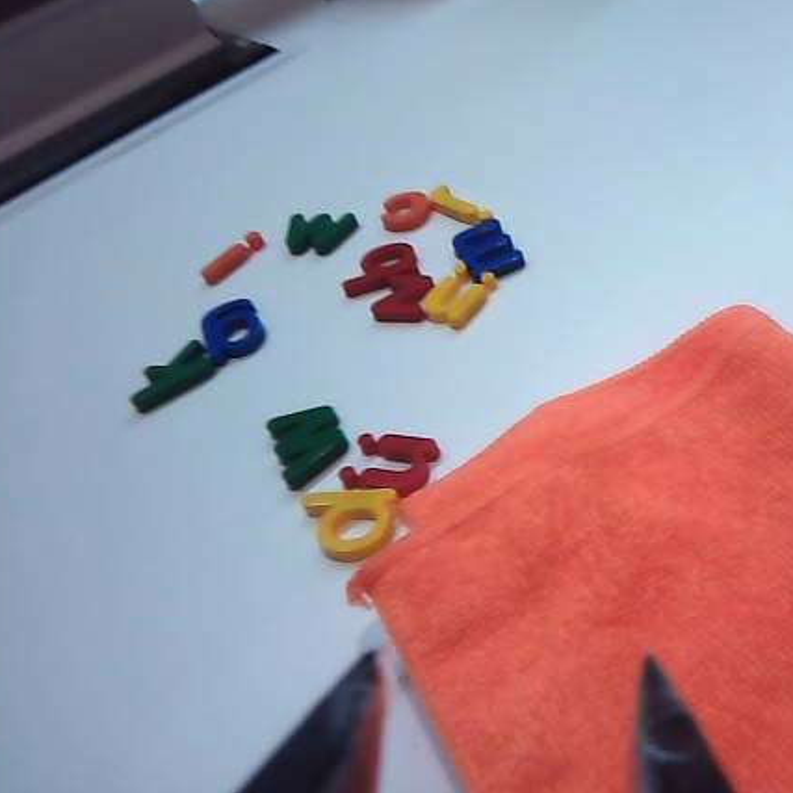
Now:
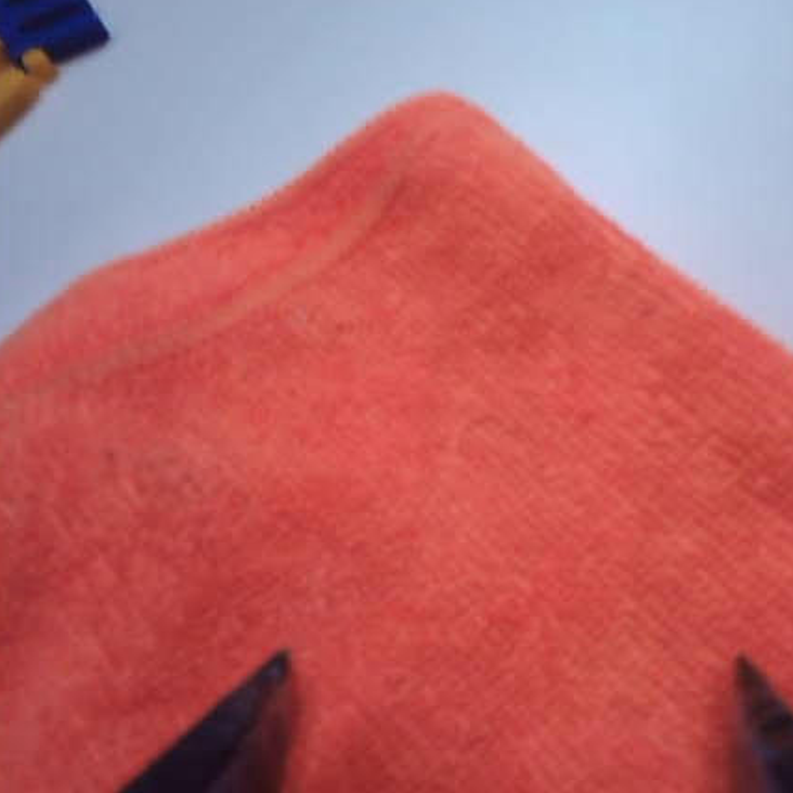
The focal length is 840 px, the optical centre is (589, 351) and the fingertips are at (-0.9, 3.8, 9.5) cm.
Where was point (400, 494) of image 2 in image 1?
[733, 535]
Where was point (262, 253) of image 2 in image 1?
[637, 396]
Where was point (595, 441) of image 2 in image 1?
out of view
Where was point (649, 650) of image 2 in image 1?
out of view
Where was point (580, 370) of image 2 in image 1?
out of view
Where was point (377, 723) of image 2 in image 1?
[733, 651]
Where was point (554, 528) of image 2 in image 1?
out of view
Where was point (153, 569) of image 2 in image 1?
[611, 556]
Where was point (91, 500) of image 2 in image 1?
[578, 518]
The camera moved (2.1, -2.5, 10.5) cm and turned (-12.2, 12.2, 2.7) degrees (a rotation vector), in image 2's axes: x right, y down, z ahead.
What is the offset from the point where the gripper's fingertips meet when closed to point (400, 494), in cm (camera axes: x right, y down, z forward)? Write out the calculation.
Same point in image 1: (733, 535)
Lens distortion: small
With the camera's turn undone = (733, 535) rotated by (12.2, -12.2, -2.7) degrees = (555, 349)
Shift in x = 555 − 400 = 155 px
Pixels from centre = 555 − 589 = -34 px
Depth = (focal length × move right − pixels from centre × move ahead) ÷ shift = (840 × 2.1 − (-34) × 10.5) ÷ 155 = (1764 − (-357)) ÷ 155 = 2121 ÷ 155 = 13.7 cm
Right of the camera = (x − centre x) × depth ÷ focal length = (400 − 589) × 13.7 ÷ 840 = -3.1 cm
Down from the camera = (y − centre y) × depth ÷ focal length = (494 − 351) × 13.7 ÷ 840 = 2.3 cm
From the fingertips = (right, down, depth) − fingertips = (-3.1, 2.3, 13.7) − (-0.9, 3.8, 9.5) = (-2.2, -1.5, 4.2) cm
Between the fingers? no
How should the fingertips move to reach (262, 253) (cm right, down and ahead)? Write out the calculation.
Same point in image 1: (637, 396)
Lens distortion: small
With the camera's turn undone = (637, 396) rotated by (12.2, -12.2, -2.7) degrees = (454, 217)
Shift in x = 454 − 262 = 192 px
Pixels from centre = 454 − 589 = -135 px
Depth = (focal length × move right − pixels from centre × move ahead) ÷ shift = (840 × 2.1 − (-135) × 10.5) ÷ 192 = (1764 − (-1417.5)) ÷ 192 = 3181.5 ÷ 192 = 16.6 cm
Right of the camera = (x − centre x) × depth ÷ focal length = (262 − 589) × 16.6 ÷ 840 = -6.5 cm
Down from the camera = (y − centre y) × depth ÷ focal length = (253 − 351) × 16.6 ÷ 840 = -1.9 cm
From the fingertips = (right, down, depth) − fingertips = (-6.5, -1.9, 16.6) − (-0.9, 3.8, 9.5) = (-5.6, -5.7, 7.1) cm
Between the fingers? no
